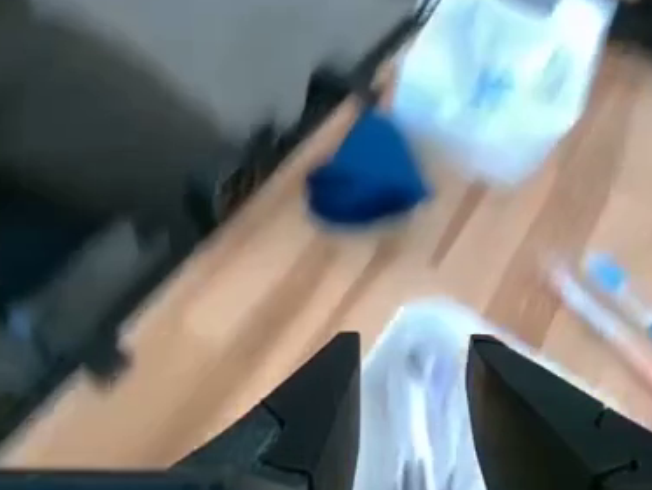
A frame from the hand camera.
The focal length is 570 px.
[INFO] distance camera to the point at [163, 9] (centimetres): 183.9
[INFO] depth separation the point at [513, 377] to the point at [273, 270] (centimetres): 31.2
[INFO] the point at [567, 160] camera depth (centimetres): 48.8
[INFO] the point at [280, 186] camera distance (centimetres): 43.4
[INFO] d(the point at [441, 454], the point at [513, 377]) (centimetres): 27.4
[INFO] the point at [567, 160] / the point at [485, 14] distance (centimetres): 14.9
[INFO] depth to the point at [485, 14] (centimetres): 50.2
[INFO] the point at [441, 454] z-depth (centimetres): 33.1
